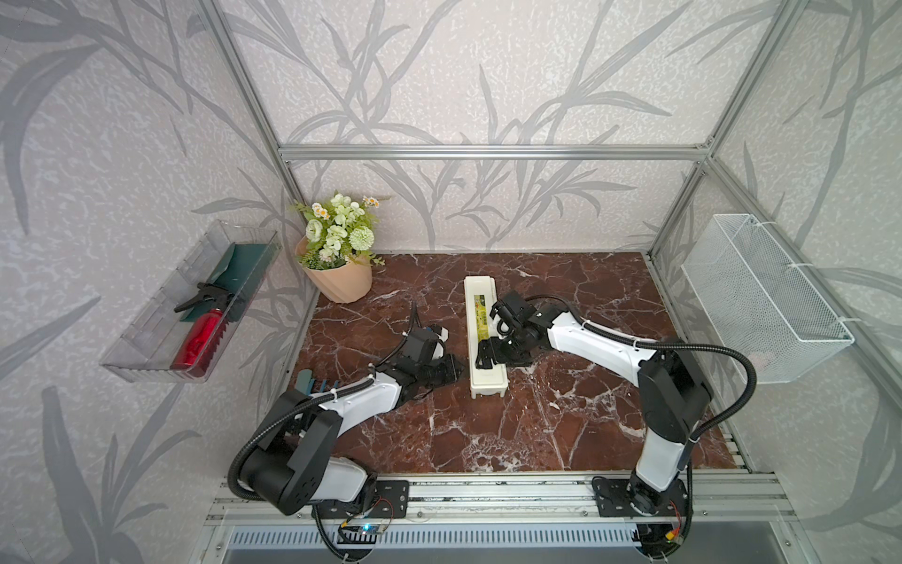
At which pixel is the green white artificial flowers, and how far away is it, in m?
(338, 233), 0.880 m
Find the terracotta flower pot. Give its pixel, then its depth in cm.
(351, 281), 97.0 cm
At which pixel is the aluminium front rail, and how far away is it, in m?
(710, 500), 0.764 m
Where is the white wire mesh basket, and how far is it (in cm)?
(774, 314), 63.3 cm
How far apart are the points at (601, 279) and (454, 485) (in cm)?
77.0
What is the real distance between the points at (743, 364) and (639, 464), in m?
0.297
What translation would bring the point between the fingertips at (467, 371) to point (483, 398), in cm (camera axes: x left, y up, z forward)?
-4.1, -7.4, 1.6
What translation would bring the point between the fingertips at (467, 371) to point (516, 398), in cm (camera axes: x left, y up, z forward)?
-12.7, -7.3, 1.3
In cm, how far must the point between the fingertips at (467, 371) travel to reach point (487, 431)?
15.1
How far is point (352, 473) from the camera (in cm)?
60.8
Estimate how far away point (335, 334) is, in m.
1.024
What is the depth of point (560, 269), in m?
1.195
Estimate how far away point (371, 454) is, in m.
0.814
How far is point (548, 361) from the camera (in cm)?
96.8
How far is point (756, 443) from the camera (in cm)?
84.0
